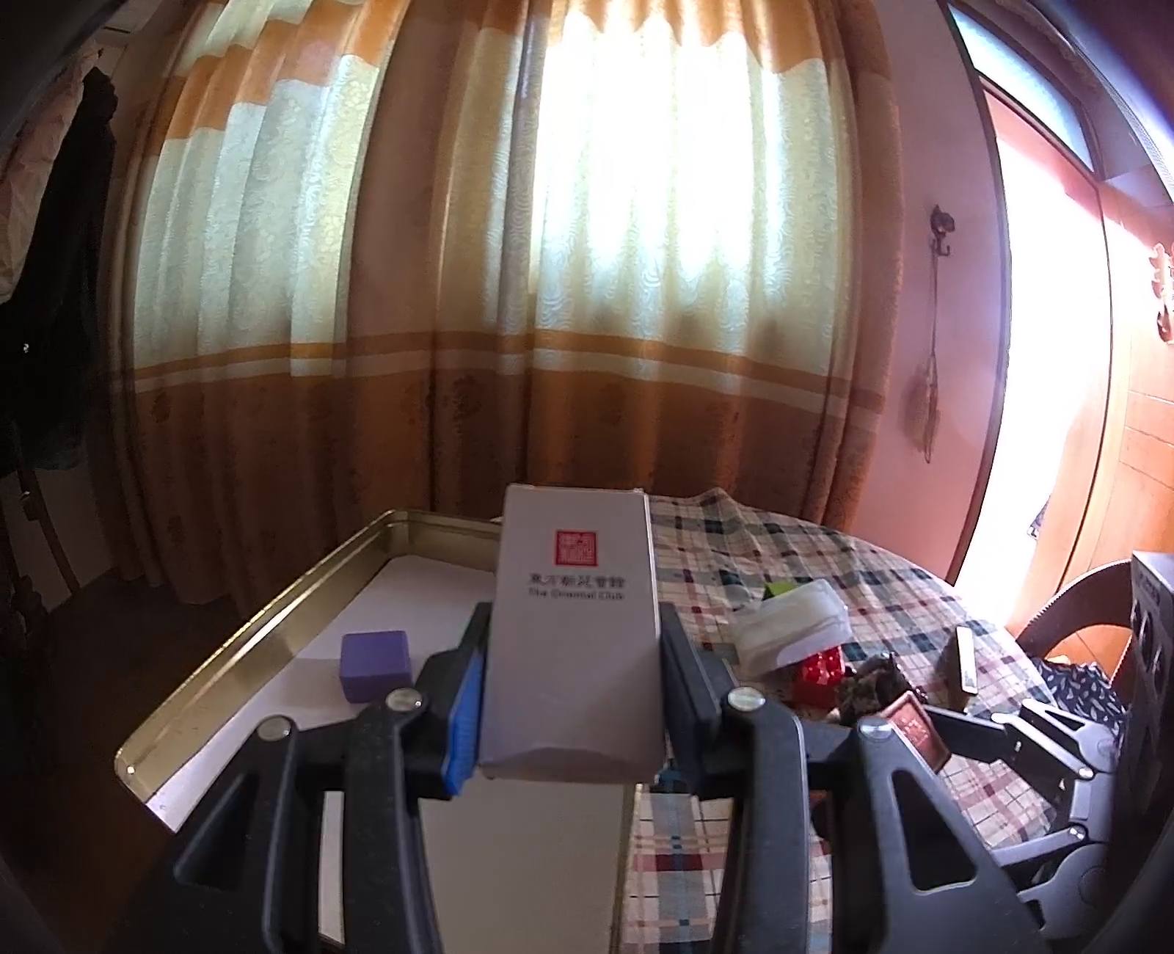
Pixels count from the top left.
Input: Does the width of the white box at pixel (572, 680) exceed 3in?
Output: no
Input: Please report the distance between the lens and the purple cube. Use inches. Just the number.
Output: 8.1
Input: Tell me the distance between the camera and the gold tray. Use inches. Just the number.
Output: 7.3
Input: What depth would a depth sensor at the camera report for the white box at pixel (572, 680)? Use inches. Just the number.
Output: 3.6
